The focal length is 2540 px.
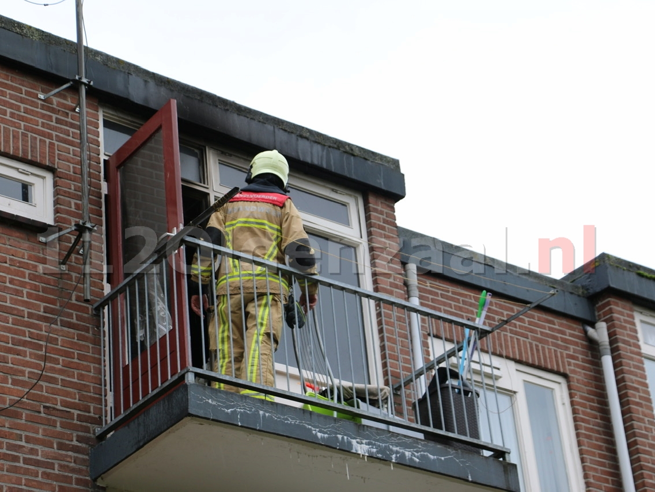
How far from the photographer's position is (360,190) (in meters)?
22.2

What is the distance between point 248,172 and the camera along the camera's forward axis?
1954 centimetres

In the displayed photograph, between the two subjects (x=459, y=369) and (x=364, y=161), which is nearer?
(x=459, y=369)

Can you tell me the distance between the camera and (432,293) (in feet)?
73.0

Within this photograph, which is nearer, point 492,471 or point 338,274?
point 492,471

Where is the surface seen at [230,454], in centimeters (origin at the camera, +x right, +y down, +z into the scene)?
(-60, 130, 1579)

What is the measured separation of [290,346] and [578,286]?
5158 mm

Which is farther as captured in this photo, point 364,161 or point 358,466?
point 364,161

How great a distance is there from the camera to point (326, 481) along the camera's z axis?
55.2ft

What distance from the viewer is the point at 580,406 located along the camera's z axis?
2275cm

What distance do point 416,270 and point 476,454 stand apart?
4.67m

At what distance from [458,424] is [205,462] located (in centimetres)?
278

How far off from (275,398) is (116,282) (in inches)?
55.3

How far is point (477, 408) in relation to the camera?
18131mm

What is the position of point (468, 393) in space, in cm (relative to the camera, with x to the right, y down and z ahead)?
(103, 107, 1855)

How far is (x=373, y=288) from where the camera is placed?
21.2 meters

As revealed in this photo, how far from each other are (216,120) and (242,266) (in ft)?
11.5

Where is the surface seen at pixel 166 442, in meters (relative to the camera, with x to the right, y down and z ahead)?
(-0.97, 1.19, 15.34)

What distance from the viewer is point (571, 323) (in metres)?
23.7

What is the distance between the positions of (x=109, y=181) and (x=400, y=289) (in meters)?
3.59

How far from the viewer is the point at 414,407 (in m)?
18.5
